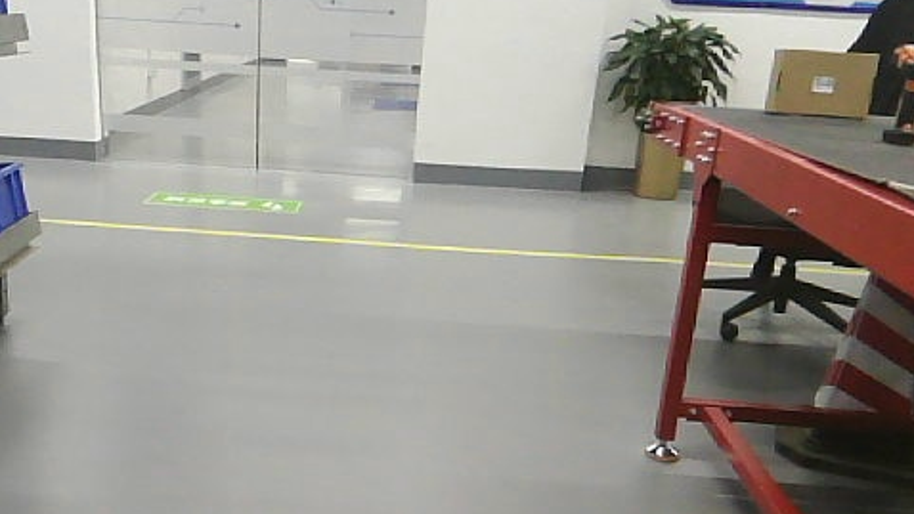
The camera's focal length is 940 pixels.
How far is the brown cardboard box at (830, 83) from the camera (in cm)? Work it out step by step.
Physical size ~ 23.7 cm
Edges: (771, 80), (870, 86)
Apparent size = sqrt((870 - 771)**2 + (86 - 80)**2) = 99 px
Distance from the camera = focal length * physical size / apparent size = 940 * 23.7 / 99 = 225.0 cm
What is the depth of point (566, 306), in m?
3.35
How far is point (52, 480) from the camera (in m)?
2.03
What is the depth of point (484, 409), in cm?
247.9
